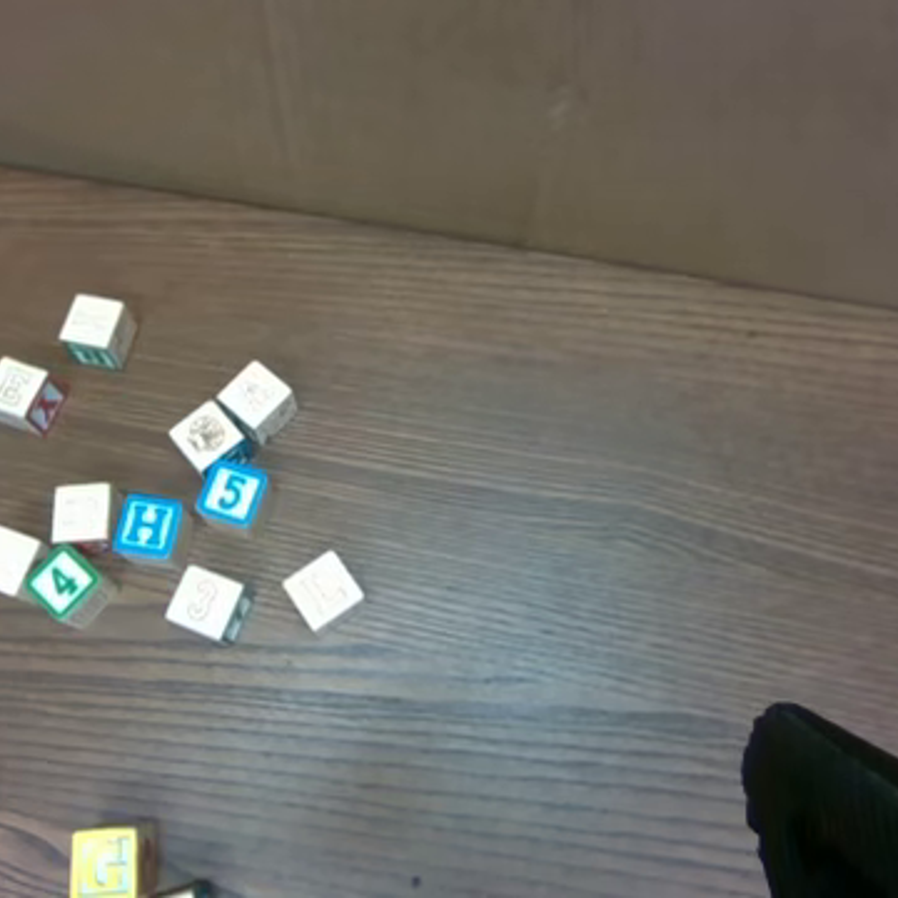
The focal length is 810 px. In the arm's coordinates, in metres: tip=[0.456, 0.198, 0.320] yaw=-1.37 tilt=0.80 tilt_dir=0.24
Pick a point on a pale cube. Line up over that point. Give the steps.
Pale cube: pixel (208, 607)
Spot straight below the gripper: (382, 755)
Error right in the image ≈ -0.086 m
Error up in the image ≈ 0.068 m
Image right, in the arm's axes = (cos(yaw), sin(yaw)) = (cos(-1.37), sin(-1.37)) = (0.199, -0.980)
Image up, in the arm's axes = (-sin(yaw), cos(yaw)) = (0.980, 0.199)
Move = error right · image right + error up · image up = -0.086 · (0.199, -0.980) + 0.068 · (0.980, 0.199) = (0.050, 0.098) m
Goal = tip + move = (0.456, 0.198) + (0.050, 0.098) = (0.506, 0.296) m
Length of the move = √(0.050² + 0.098²) = 0.110 m
Lined up already (within 0.02 m)? 0.110 ≥ 0.02, so no
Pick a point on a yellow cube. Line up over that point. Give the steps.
Yellow cube: pixel (113, 849)
Spot straight below the gripper: (382, 755)
Error right in the image ≈ -0.121 m
Error up in the image ≈ -0.041 m
Image right, in the arm's axes = (cos(yaw), sin(yaw)) = (cos(-1.37), sin(-1.37)) = (0.199, -0.980)
Image up, in the arm's axes = (-sin(yaw), cos(yaw)) = (0.980, 0.199)
Move = error right · image right + error up · image up = -0.121 · (0.199, -0.980) + (-0.041) · (0.980, 0.199) = (-0.064, 0.110) m
Goal = tip + move = (0.456, 0.198) + (-0.064, 0.110) = (0.392, 0.308) m
Length of the move = √((-0.064)² + 0.110²) = 0.127 m
Lined up already (within 0.02 m)? 0.127 ≥ 0.02, so no
